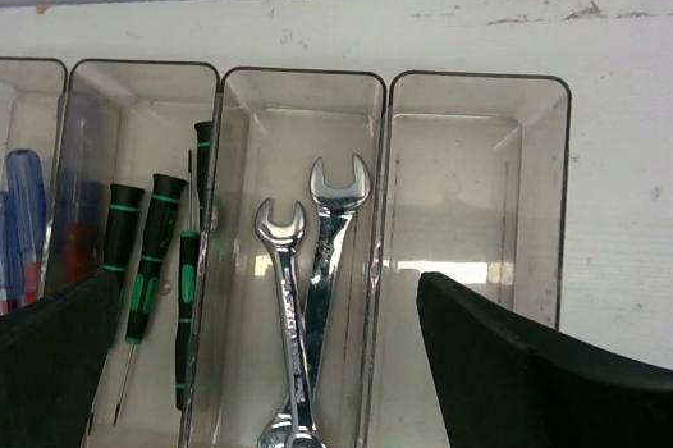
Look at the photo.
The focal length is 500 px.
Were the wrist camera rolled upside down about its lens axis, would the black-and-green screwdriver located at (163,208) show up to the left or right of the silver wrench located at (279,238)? right
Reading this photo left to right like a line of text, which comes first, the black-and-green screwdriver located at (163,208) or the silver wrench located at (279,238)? the black-and-green screwdriver
